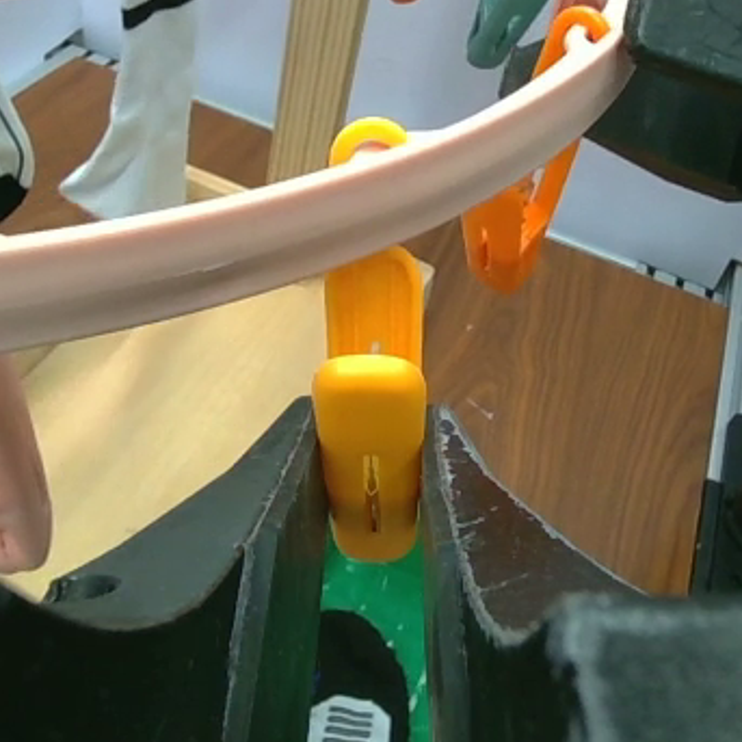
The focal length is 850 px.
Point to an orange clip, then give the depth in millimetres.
column 371, row 435, 119 mm
